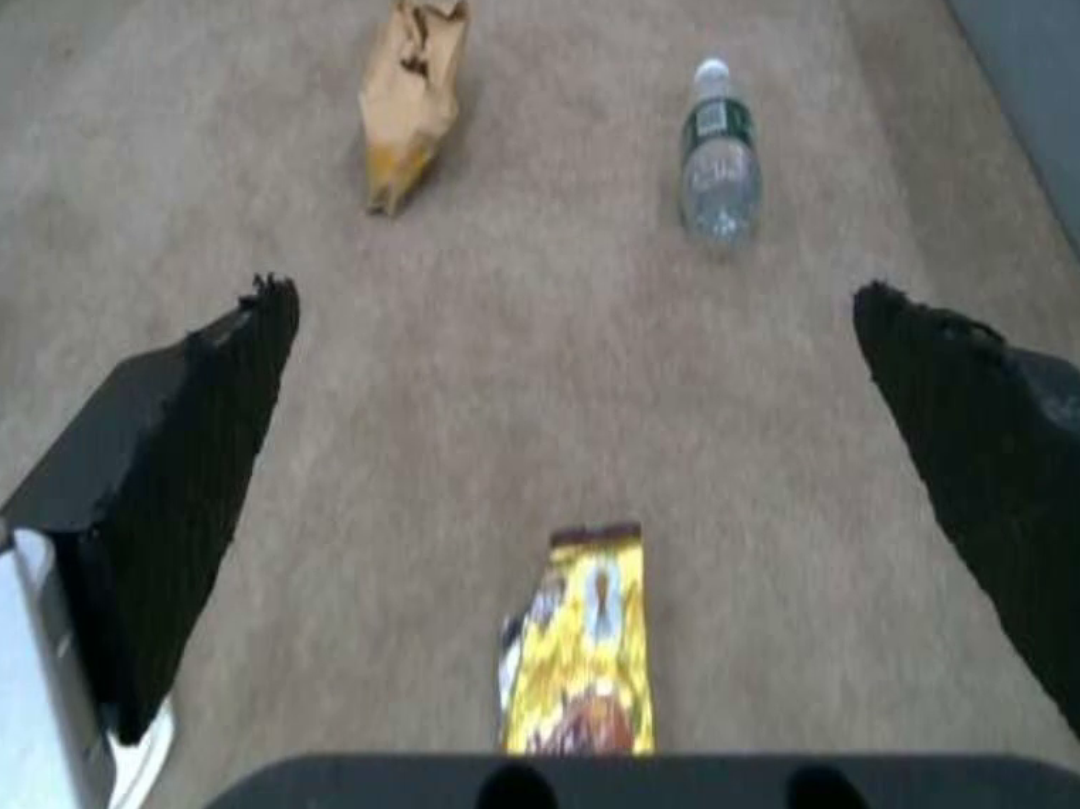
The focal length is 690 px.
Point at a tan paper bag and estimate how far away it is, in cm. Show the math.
Location: (413, 95)
Endpoints: (361, 93), (458, 113)
Size in the image = √((458 - 361)² + (113 - 93)²) = 99 px
Actual size ≈ 8.0 cm
Distance from the camera = focal length × actual size / size in the image = 690 × 8.0 / 99 = 55.8 cm
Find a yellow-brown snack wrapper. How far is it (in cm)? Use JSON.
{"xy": [583, 646], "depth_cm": 33.0}
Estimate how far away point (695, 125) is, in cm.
51.8
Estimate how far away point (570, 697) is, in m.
0.317
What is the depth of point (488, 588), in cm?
36.7
